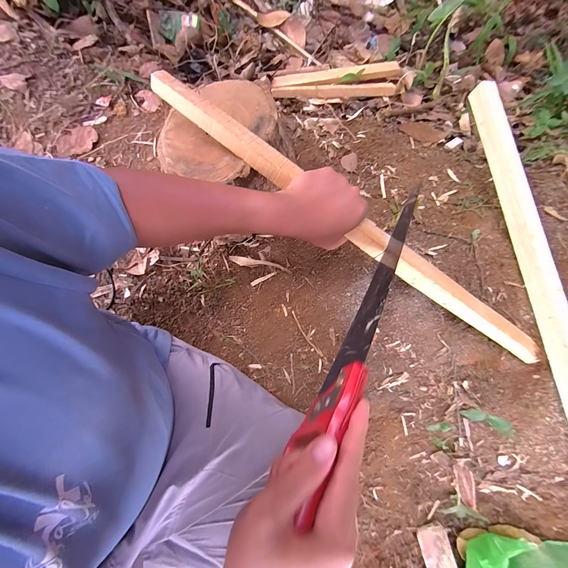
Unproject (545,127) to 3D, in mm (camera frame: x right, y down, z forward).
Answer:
(566, -338, 583)

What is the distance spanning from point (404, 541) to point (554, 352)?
0.480 metres

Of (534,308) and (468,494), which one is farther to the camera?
(468,494)

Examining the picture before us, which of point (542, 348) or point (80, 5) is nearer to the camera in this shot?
point (542, 348)

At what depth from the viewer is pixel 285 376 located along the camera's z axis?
0.500 meters

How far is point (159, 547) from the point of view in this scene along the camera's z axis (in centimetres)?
45.4

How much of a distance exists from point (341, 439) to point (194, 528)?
0.281m

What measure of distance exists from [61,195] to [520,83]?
113.0 centimetres

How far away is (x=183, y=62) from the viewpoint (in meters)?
0.733

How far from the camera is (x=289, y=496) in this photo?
193 mm

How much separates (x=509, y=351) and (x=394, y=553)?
483mm

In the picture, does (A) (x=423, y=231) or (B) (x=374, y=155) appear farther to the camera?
(B) (x=374, y=155)

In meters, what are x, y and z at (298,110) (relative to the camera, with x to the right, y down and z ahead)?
(0.040, -0.472, 0.734)

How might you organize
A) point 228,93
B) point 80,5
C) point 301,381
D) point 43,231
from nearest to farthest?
point 43,231
point 228,93
point 301,381
point 80,5

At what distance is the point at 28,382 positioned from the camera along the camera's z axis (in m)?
0.171

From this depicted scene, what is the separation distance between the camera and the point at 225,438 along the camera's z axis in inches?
14.86

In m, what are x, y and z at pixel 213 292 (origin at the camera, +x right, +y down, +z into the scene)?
(-0.143, 0.017, 0.544)

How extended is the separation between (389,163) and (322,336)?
384 millimetres

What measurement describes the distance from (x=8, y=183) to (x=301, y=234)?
0.280m

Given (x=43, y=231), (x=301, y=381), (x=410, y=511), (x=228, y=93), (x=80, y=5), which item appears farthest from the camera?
(x=80, y=5)

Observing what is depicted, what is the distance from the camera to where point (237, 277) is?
530 mm

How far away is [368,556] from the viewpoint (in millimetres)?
554

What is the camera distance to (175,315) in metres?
0.580
